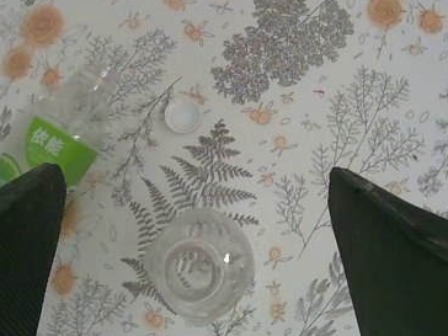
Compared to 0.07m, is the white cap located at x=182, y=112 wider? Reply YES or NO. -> NO
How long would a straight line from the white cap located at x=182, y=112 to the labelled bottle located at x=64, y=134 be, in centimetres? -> ~10.1cm
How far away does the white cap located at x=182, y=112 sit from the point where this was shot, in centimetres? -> The depth is 41.0cm.
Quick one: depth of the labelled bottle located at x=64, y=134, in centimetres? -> The depth is 36.5cm.
